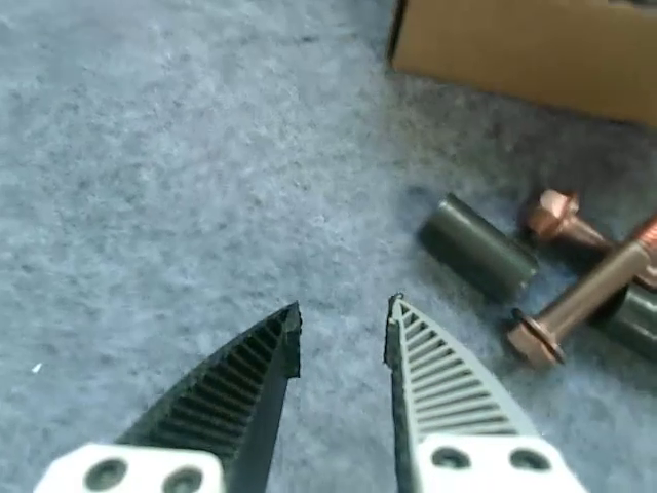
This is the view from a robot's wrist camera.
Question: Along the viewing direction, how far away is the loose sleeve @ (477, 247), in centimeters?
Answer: 13.6

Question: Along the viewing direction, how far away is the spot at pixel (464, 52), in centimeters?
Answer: 14.5

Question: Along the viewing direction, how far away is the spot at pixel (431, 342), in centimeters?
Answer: 10.4

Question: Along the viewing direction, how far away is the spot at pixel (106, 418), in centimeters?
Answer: 14.0

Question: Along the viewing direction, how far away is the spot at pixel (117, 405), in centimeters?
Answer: 14.0

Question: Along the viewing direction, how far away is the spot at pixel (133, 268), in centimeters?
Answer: 14.9

